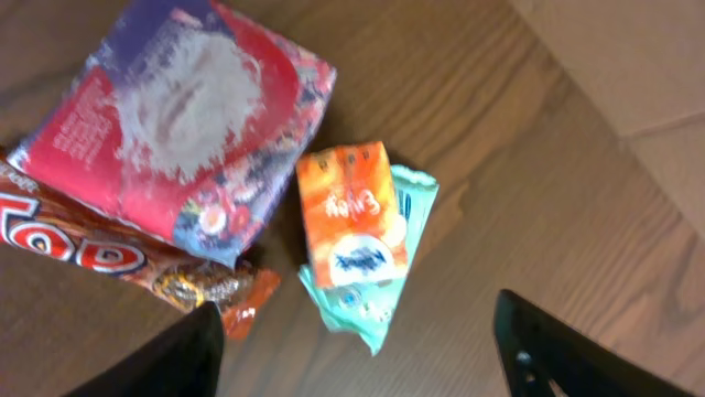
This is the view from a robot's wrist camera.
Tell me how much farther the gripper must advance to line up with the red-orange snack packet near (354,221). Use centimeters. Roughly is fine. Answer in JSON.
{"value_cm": 10}
